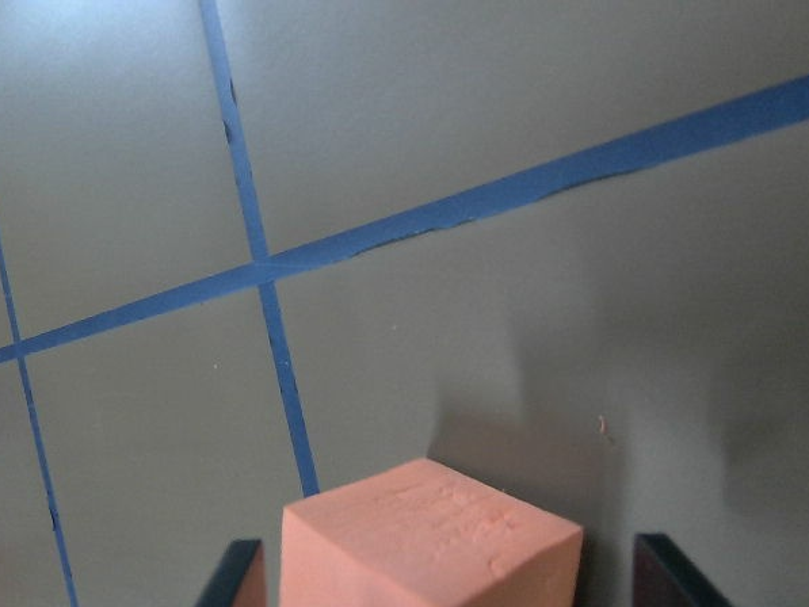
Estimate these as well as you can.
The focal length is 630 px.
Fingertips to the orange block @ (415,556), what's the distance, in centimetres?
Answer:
0.9 centimetres
